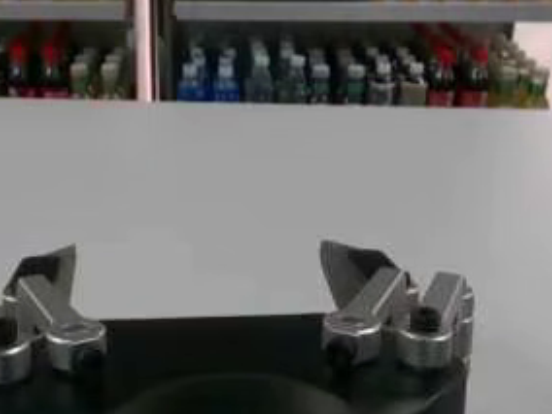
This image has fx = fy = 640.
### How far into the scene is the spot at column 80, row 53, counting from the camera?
In this image, the depth of the spot at column 80, row 53 is roughly 61.0 in.

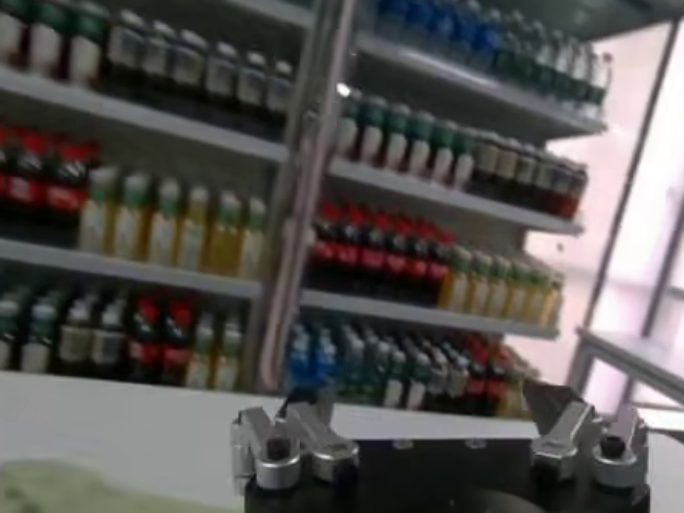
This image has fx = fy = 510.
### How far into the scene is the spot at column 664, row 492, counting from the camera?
In this image, the depth of the spot at column 664, row 492 is roughly 21.7 in.

